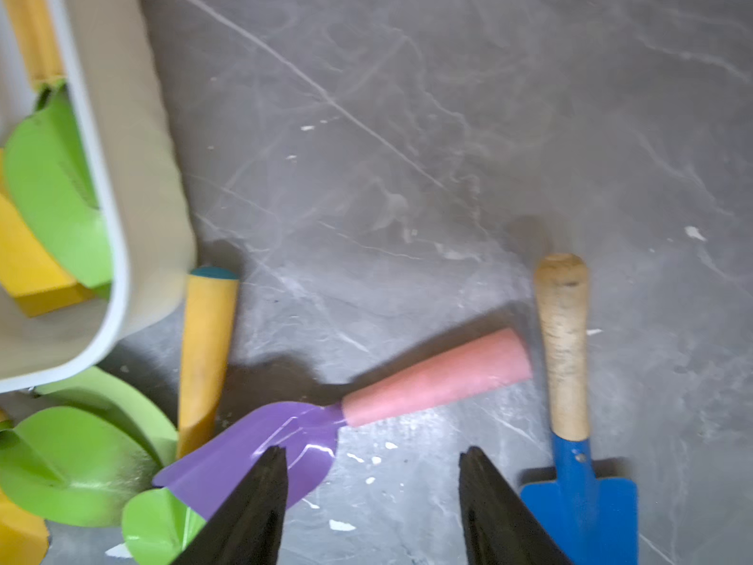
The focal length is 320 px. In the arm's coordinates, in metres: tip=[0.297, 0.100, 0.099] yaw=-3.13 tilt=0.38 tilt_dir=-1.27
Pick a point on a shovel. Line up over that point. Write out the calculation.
Shovel: pixel (489, 363)
Spot straight below the gripper: (387, 354)
Offset right in the image ≈ 0.052 m
Offset up in the image ≈ 0.005 m, ignoring height (the point only appears below the landing spot because of the viewpoint)
Image right, in the arm's axes = (cos(yaw), sin(yaw)) = (cos(-3.13), sin(-3.13)) = (-1.000, -0.012)
Image up, in the arm's axes = (-sin(yaw), cos(yaw)) = (0.012, -1.000)
Move = offset right × image right + offset up × image up = 0.052 × (-1.000, -0.012) + 0.005 × (0.012, -1.000) = (-0.052, -0.006) m
Goal = tip + move = (0.297, 0.100) + (-0.052, -0.006) = (0.245, 0.094) m
Distance to move = √((-0.052)² + (-0.006)²) = 0.052 m
Lined up before moving (within 0.02 m)? 0.052 ≥ 0.02, so no
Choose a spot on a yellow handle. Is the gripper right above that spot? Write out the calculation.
Yellow handle: pixel (210, 285)
Spot straight below the gripper: (387, 354)
Offset right in the image ≈ -0.093 m
Offset up in the image ≈ 0.040 m
Image right, in the arm's axes = (cos(yaw), sin(yaw)) = (cos(-3.13), sin(-3.13)) = (-1.000, -0.012)
Image up, in the arm's axes = (-sin(yaw), cos(yaw)) = (0.012, -1.000)
Move = offset right × image right + offset up × image up = -0.093 × (-1.000, -0.012) + 0.040 × (0.012, -1.000) = (0.093, -0.039) m
Goal = tip + move = (0.297, 0.100) + (0.093, -0.039) = (0.390, 0.061) m
Distance to move = √(0.093² + (-0.039)²) = 0.101 m
Lined up (within 0.02 m)? 0.101 ≥ 0.02, so no
